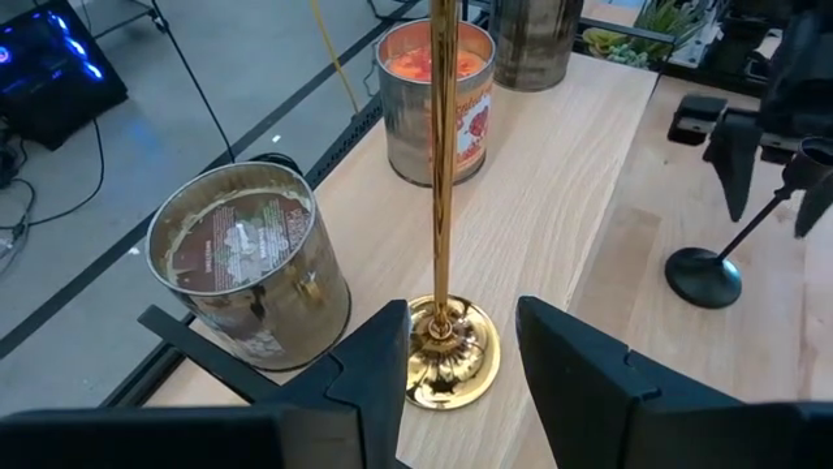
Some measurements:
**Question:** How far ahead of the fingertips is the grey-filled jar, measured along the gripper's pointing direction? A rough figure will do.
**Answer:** Around 3 in forward.

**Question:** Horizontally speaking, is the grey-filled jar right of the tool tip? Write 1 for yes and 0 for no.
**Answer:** 0

